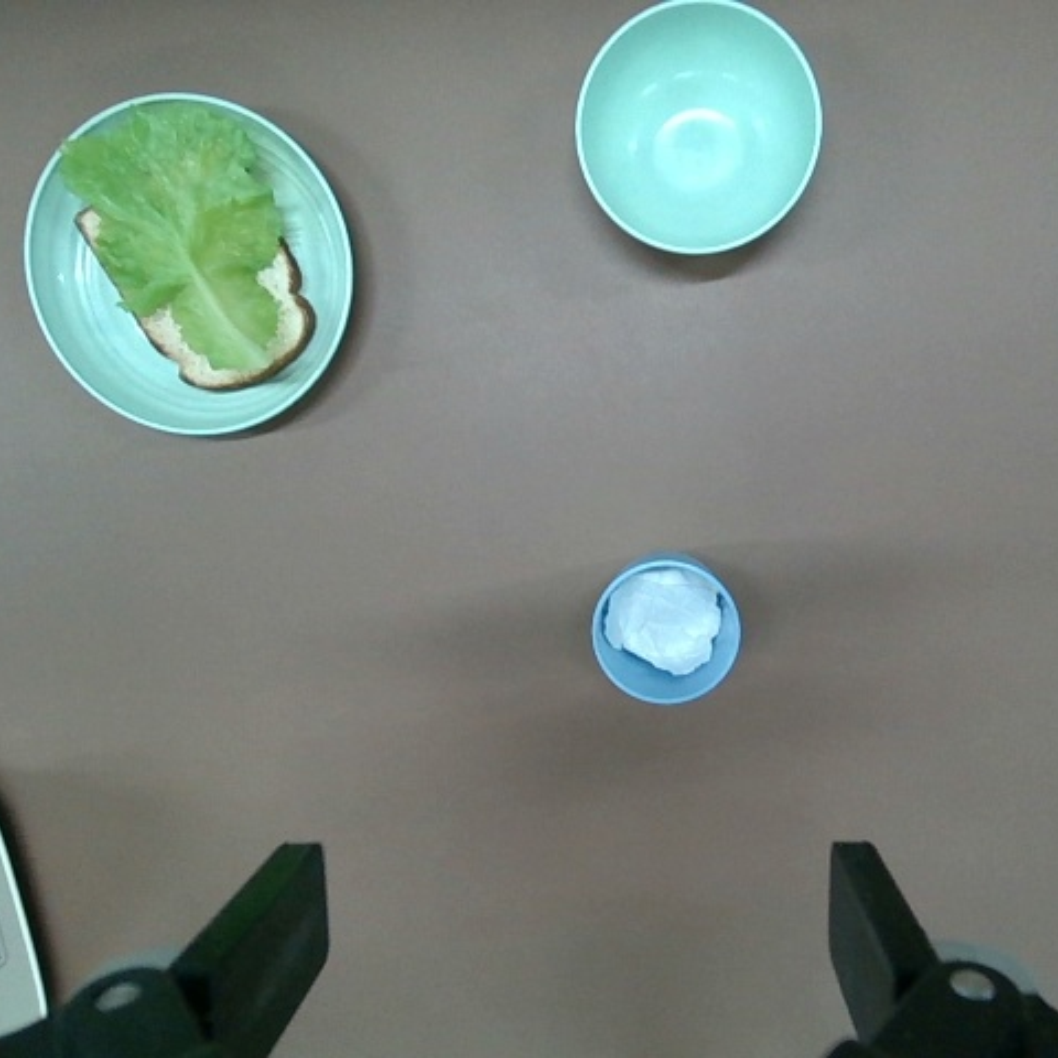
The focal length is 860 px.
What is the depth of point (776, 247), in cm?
52.8
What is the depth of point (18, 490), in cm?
56.1
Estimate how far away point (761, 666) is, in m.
0.564
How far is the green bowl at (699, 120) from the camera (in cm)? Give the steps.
Real size ≈ 13.8 cm
Opposite edges: (576, 126), (821, 126)
Apparent size = 821 - 576 = 245 px
Distance from the camera = focal length * real size / apparent size = 860 * 13.8 / 245 = 48.4 cm
